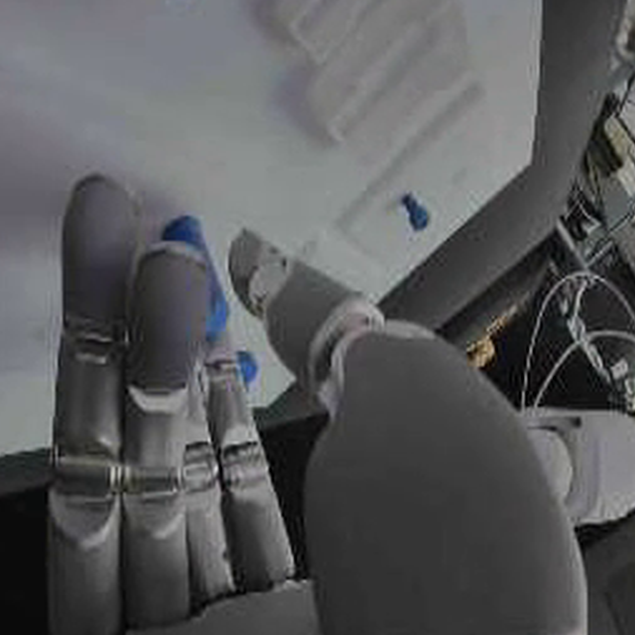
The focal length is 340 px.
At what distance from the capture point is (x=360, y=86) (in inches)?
5.53

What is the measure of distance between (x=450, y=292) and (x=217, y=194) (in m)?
0.449

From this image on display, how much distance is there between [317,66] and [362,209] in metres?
0.095

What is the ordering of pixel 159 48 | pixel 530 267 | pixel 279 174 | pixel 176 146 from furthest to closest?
pixel 530 267 > pixel 279 174 > pixel 176 146 > pixel 159 48

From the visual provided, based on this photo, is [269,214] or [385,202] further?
[385,202]

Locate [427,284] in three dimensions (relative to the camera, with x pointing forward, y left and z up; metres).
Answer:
(0.426, -0.142, 0.036)

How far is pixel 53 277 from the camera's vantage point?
0.117 m

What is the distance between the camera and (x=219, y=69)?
0.105 meters

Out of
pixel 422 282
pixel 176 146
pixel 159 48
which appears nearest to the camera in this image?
pixel 159 48

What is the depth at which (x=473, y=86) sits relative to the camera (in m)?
0.172

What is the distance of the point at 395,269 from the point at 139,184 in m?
0.247

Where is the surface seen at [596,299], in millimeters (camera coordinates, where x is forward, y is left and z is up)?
(1029, -1038, 96)

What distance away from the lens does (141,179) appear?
11.6 cm

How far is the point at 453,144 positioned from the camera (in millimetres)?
204

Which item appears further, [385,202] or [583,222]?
[583,222]

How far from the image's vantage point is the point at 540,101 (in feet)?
0.732

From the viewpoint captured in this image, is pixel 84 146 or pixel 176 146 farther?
pixel 176 146

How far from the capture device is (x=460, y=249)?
1.261ft

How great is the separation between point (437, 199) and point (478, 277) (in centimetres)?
33.7

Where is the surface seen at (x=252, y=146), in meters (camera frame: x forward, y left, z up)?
(0.137, 0.027, 0.059)

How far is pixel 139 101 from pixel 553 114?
31.9 cm

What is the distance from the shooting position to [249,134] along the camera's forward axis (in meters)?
0.132

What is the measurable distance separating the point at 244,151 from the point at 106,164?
0.183 ft
